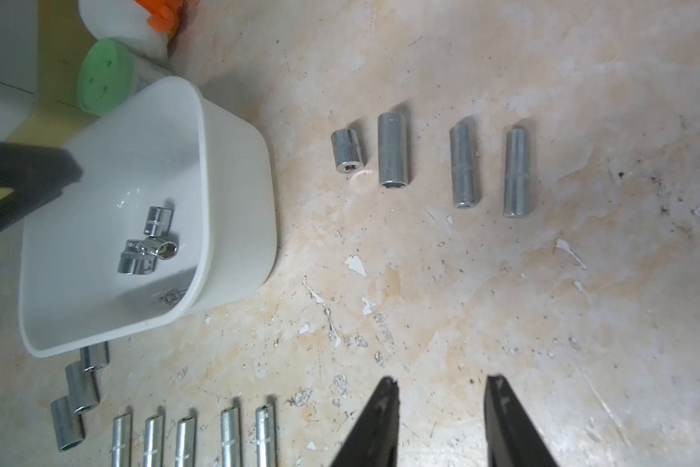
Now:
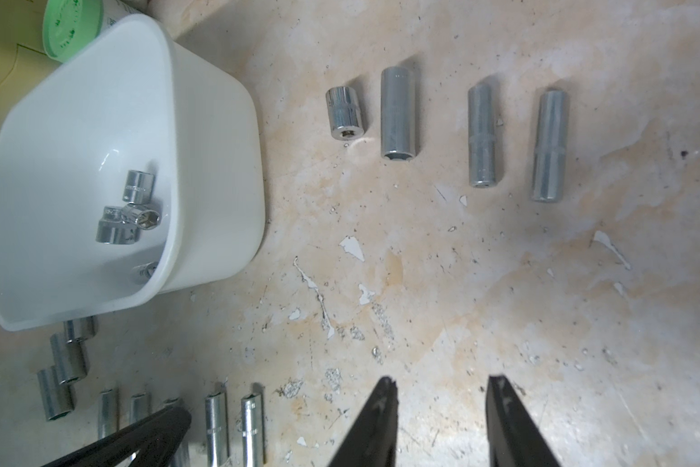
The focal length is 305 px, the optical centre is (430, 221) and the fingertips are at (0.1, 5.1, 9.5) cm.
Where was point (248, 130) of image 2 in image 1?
[262, 166]
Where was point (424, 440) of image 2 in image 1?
[423, 432]
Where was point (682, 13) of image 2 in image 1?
[612, 67]
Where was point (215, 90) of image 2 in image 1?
[235, 133]
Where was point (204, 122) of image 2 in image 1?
[228, 162]
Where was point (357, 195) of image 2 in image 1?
[359, 219]
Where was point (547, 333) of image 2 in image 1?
[524, 327]
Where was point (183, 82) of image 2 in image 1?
[212, 130]
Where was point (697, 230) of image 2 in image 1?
[635, 234]
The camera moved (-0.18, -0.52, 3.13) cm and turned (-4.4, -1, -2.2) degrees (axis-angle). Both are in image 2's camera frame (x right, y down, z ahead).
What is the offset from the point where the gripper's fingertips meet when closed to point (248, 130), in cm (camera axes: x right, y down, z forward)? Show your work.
Match in image 1: (262, 166)
Lens distortion: small
Corrected for the turn = (262, 166) rotated by (4.4, 1, 2.2) degrees = (269, 136)
Parallax in x = 269 - 248 = 21 px
Pixels from centre = 269 - 430 = -161 px
Depth = (focal length * move right - pixels from centre * move ahead) / parallax = (305 * (-0.18) - (-161) * 3.13) / 21 = (-54.9 - (-503.93)) / 21 = 449.03 / 21 = 21.4 cm
Right of the camera: about -12.9 cm
Down from the camera: about -6.0 cm
Offset = (right, down, depth) - fingertips = (-12.9, -6.0, 21.4) - (0.1, 5.1, 9.5) = (-13.0, -11.1, 11.9) cm
Between the fingers? no
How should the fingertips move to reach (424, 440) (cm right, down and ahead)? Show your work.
Match in image 1: (423, 432)
Lens distortion: small
Corrected for the turn = (423, 432) rotated by (4.4, 1, 2.2) degrees = (421, 399)
Parallax in y = 399 - 440 = -41 px
Pixels from centre = 399 - 221 = 178 px
Depth = (focal length * move down - pixels from centre * move ahead) / parallax = (305 * (-0.52) - 178 * 3.13) / (-41) = (-158.6 - 557.14) / (-41) = -715.74 / (-41) = 17.5 cm
Right of the camera: about -0.3 cm
Down from the camera: about 11.8 cm
Offset = (right, down, depth) - fingertips = (-0.3, 11.8, 17.5) - (0.1, 5.1, 9.5) = (-0.4, 6.7, 8.0) cm
Between the fingers? no
